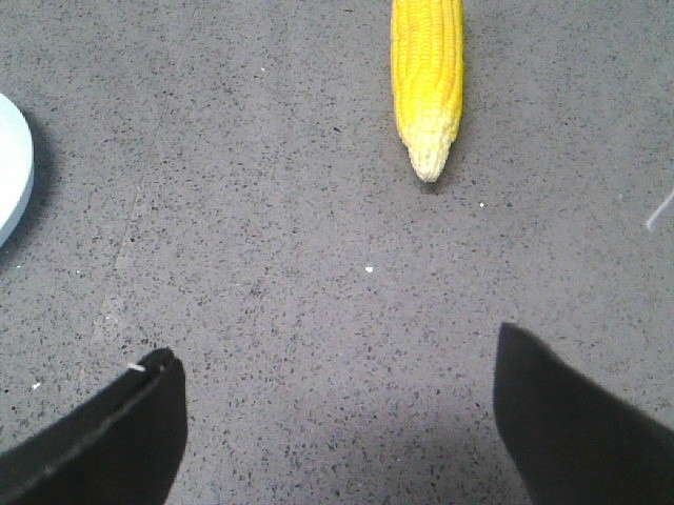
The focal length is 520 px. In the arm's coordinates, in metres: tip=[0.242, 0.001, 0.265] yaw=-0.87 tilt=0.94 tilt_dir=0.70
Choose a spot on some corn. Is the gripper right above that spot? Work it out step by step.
Corn: pixel (427, 26)
Going straight down, the gripper lands at: (346, 487)
Offset right in the picture ≈ 0.059 m
Offset up in the picture ≈ 0.272 m
Picture right, in the arm's axes = (cos(yaw), sin(yaw)) = (cos(-0.87), sin(-0.87)) = (0.645, -0.764)
Picture up, in the arm's axes = (-sin(yaw), cos(yaw)) = (0.764, 0.645)
Move = offset right * picture right + offset up * picture up = 0.059 * (0.645, -0.764) + 0.272 * (0.764, 0.645) = (0.246, 0.130) m
Goal = tip + move = (0.242, 0.001) + (0.246, 0.130) = (0.488, 0.131) m
Distance to move = sqrt(0.246^2 + 0.130^2) = 0.278 m
Lined up (within 0.02 m)? 0.278 >= 0.02, so no
